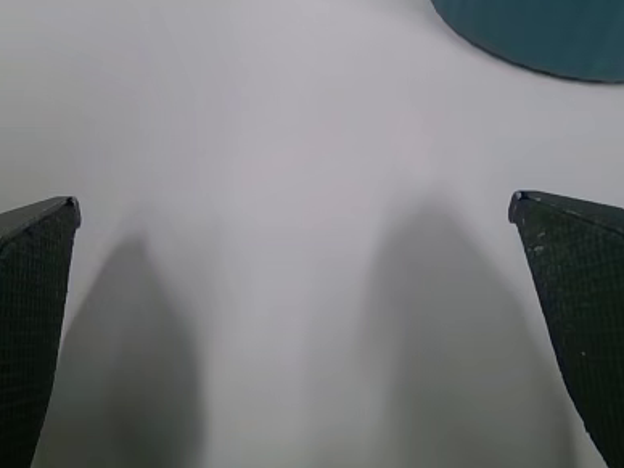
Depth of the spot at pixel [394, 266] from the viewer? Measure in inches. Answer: 4.7 inches
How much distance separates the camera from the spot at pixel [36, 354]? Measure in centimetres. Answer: 7.7 centimetres
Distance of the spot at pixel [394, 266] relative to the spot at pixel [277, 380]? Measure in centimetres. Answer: 3.1 centimetres
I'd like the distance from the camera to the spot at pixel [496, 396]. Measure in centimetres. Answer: 10.5 centimetres
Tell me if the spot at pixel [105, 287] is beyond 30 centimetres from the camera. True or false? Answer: False
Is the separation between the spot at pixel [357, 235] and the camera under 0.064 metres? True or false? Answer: False
